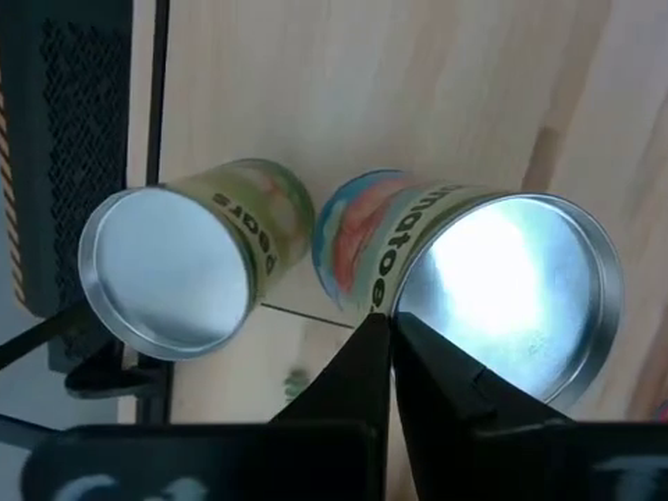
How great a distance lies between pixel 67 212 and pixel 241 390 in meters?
0.457

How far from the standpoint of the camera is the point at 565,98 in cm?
25.1

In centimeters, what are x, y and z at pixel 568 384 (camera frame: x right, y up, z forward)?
(7.2, -4.1, 13.5)

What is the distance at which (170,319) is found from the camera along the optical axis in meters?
0.174

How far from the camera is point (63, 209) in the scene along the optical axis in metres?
0.646

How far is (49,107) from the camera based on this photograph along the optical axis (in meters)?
0.603

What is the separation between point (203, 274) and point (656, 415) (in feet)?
1.014

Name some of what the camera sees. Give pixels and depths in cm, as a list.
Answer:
- tomato can [490, 272]: 12.7 cm

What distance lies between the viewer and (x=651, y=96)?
24.2cm

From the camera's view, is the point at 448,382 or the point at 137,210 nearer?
the point at 448,382

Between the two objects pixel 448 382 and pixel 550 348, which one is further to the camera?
pixel 550 348

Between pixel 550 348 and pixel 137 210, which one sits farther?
pixel 137 210

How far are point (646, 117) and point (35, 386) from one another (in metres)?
1.463

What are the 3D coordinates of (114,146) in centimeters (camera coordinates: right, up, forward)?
(-28.9, 13.7, 60.2)

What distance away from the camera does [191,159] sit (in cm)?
25.2

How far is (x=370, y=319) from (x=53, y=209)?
0.689 m

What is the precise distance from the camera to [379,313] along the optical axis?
0.343ft

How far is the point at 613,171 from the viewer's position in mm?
257
